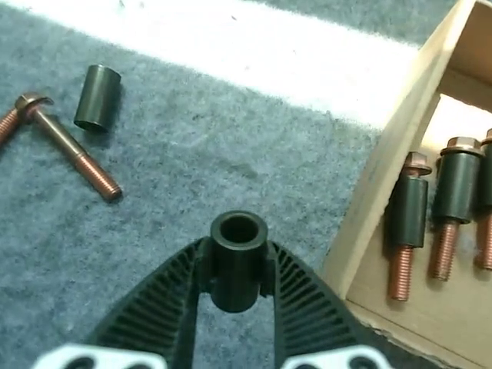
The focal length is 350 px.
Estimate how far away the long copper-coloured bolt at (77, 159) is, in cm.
19.4
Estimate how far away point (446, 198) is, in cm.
17.7
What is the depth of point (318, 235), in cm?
18.9
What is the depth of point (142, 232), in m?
0.19
